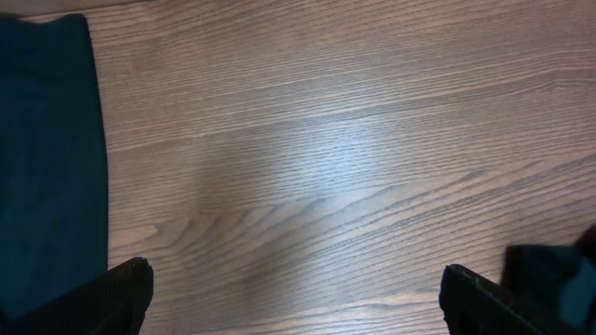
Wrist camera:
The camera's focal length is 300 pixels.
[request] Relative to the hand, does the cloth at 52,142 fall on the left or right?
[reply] Left, I think.
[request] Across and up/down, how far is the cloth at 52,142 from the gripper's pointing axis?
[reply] The gripper should go 10.4 in left and 1.8 in down.
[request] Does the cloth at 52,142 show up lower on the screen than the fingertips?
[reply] No.
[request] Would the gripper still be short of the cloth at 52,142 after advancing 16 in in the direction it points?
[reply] No
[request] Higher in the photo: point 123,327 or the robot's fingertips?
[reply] The robot's fingertips are higher in the photo.
